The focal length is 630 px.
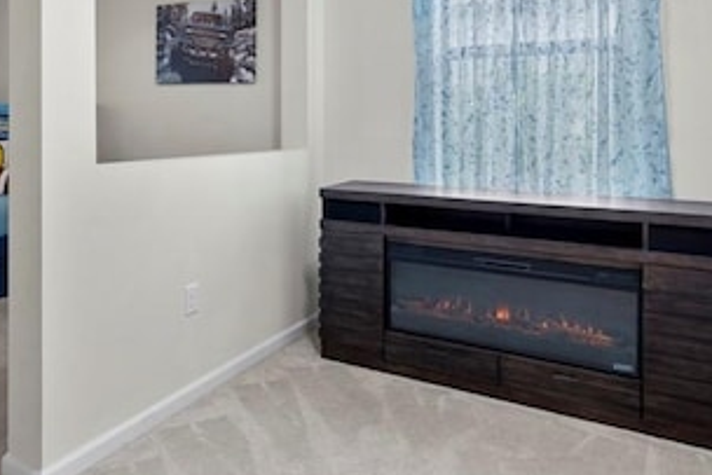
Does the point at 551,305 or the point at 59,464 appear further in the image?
the point at 551,305

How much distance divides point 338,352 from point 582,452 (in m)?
1.18

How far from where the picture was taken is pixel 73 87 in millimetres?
2002

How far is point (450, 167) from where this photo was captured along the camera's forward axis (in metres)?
3.42

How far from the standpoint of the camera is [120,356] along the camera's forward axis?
95.0 inches

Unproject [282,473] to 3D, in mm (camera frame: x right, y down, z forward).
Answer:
(-273, 791, 2323)

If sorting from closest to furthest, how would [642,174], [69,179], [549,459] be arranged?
[69,179] < [549,459] < [642,174]

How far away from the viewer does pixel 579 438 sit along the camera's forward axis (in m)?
2.74

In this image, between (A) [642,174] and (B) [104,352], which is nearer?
(B) [104,352]

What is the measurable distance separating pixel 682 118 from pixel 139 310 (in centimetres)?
248

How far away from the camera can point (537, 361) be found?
9.74 ft

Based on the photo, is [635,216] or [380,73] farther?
[380,73]

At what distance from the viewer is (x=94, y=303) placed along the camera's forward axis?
88.9 inches

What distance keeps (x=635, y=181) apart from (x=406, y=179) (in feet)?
3.62

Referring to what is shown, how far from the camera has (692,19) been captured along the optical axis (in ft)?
9.52

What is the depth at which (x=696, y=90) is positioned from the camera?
2.95 metres

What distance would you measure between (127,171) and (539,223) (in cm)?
180

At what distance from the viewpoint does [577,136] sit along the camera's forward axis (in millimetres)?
3143

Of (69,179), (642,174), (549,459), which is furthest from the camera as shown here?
(642,174)

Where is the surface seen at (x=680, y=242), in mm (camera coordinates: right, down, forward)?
(1217, -11, 2675)

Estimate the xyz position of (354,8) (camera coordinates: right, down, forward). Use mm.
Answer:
(-12, -1332, 3538)

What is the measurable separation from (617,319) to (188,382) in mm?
1800

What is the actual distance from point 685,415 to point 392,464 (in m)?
1.14
